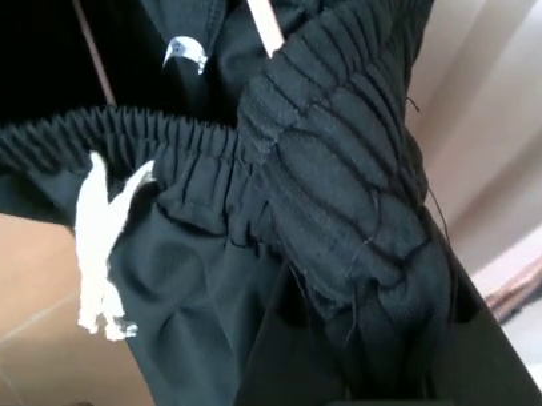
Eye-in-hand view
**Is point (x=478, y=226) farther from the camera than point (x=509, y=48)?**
Yes.

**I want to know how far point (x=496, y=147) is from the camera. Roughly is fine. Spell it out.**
Twenty-six inches.

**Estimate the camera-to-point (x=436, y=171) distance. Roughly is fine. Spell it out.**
Thirty-two inches.

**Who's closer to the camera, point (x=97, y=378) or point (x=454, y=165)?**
Point (x=454, y=165).

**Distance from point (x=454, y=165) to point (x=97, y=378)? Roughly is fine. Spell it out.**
Thirty-nine inches.

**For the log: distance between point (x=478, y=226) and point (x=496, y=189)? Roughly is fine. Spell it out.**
Four inches.

